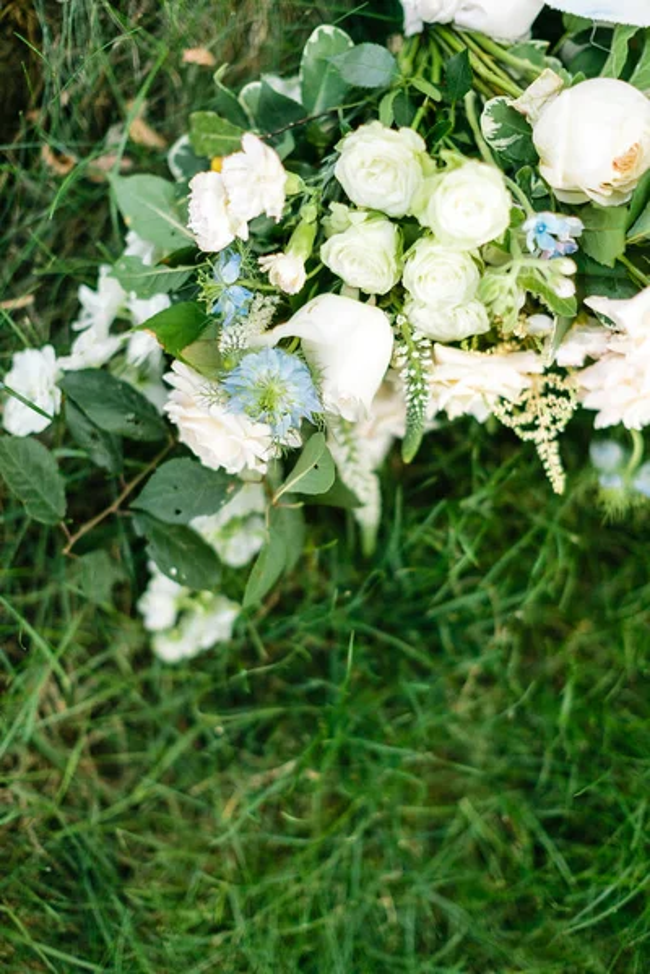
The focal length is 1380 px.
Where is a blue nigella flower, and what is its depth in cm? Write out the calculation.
Pixel: (272, 390)
Edges: (229, 372), (320, 408)
Size in the image = √((320 − 229)² + (408 − 372)²) = 98 px
Real size ≈ 3.9 cm
Distance = focal length × real size / size in the image = 1380 × 3.9 / 98 = 54.9 cm
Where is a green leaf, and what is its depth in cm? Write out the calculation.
Pixel: (112, 405)
Edges: (64, 375), (164, 435)
Size in the image = √((164 − 64)² + (435 − 375)²) = 117 px
Real size ≈ 5.6 cm
Distance = focal length × real size / size in the image = 1380 × 5.6 / 117 = 66.1 cm
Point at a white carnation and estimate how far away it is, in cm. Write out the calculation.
Pixel: (215, 426)
Edges: (166, 379), (265, 471)
Size in the image = √((265 − 166)² + (471 − 379)²) = 135 px
Real size ≈ 5.6 cm
Distance = focal length × real size / size in the image = 1380 × 5.6 / 135 = 57.2 cm
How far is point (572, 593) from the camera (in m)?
0.82
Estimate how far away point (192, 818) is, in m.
0.80
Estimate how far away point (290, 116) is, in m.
0.64
